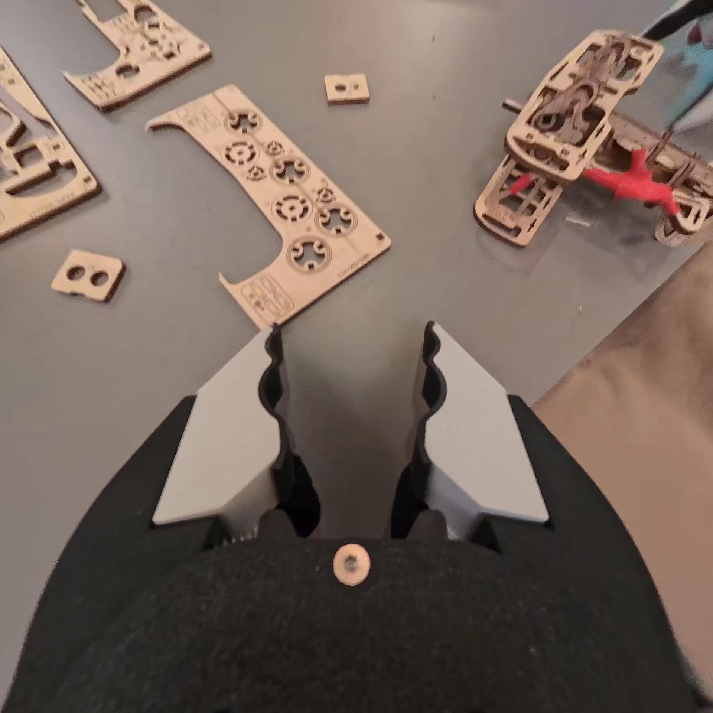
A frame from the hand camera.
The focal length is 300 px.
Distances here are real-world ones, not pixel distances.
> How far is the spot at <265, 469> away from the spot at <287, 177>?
About 182 millimeters
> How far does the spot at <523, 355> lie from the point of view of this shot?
About 161 millimeters
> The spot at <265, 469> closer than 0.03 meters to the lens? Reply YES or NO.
NO
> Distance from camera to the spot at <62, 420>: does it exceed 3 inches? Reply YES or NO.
YES
